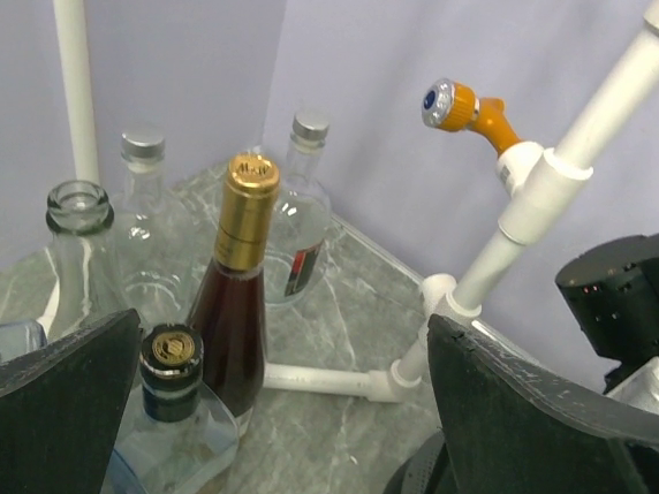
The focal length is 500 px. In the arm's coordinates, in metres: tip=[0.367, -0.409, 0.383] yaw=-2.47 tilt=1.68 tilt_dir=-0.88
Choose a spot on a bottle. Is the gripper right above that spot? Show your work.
Bottle: at (227, 320)
Spot straight below the gripper: below the picture
Offset right in the picture ≈ -0.014 m
Offset up in the picture ≈ 0.109 m
Picture right, in the arm's axes = (cos(yaw), sin(yaw)) = (cos(-2.47), sin(-2.47)) = (-0.783, -0.622)
Picture up, in the arm's axes = (-sin(yaw), cos(yaw)) = (0.622, -0.783)
Move = offset right × picture right + offset up × picture up = -0.014 × (-0.783, -0.622) + 0.109 × (0.622, -0.783) = (0.079, -0.077) m
Goal = tip + move = (0.367, -0.409) + (0.079, -0.077) = (0.446, -0.486) m
Length of the move = √(0.079² + (-0.077)²) = 0.110 m
Lined up (within 0.02 m)? 0.110 ≥ 0.02, so no
